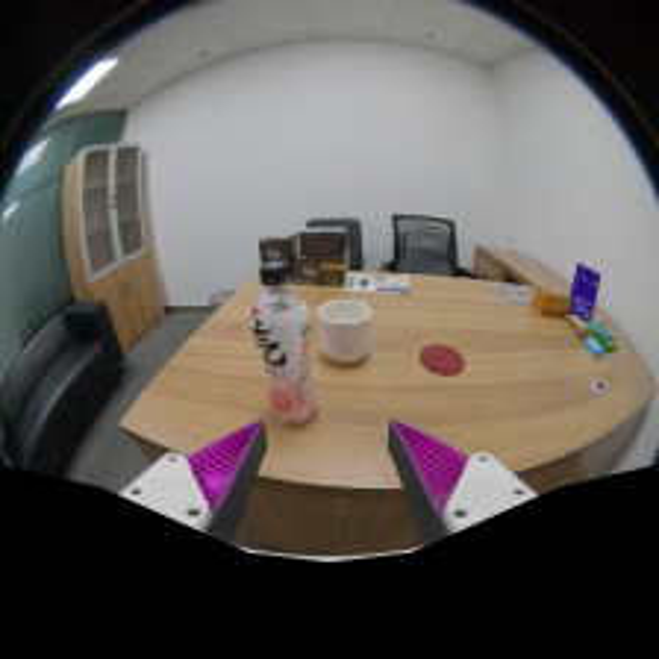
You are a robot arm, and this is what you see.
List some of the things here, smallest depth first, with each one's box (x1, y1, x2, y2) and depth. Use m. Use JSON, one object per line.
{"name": "plastic drink bottle", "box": [253, 262, 315, 424], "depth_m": 0.254}
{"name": "white speckled cup", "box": [318, 300, 374, 365], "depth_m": 0.391}
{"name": "red round coaster", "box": [421, 344, 465, 377], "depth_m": 0.439}
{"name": "dark brown box", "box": [297, 227, 347, 259], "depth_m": 0.705}
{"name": "dark brown box", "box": [259, 235, 297, 274], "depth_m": 0.732}
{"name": "dark brown box", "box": [294, 250, 350, 288], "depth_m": 0.739}
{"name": "wooden cabinet", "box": [474, 247, 530, 285], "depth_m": 1.277}
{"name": "black office chair", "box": [380, 215, 474, 279], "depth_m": 1.371}
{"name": "black office chair", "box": [306, 218, 365, 271], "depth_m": 1.577}

